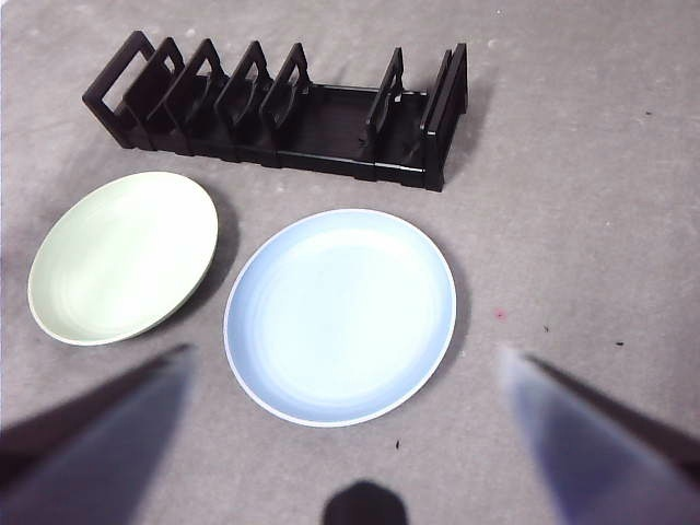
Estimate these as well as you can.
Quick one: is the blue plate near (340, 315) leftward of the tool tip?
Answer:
Yes
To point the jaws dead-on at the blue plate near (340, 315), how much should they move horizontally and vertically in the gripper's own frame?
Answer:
Left: 15 mm, down: 133 mm
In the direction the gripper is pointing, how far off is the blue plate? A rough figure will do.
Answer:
About 279 mm
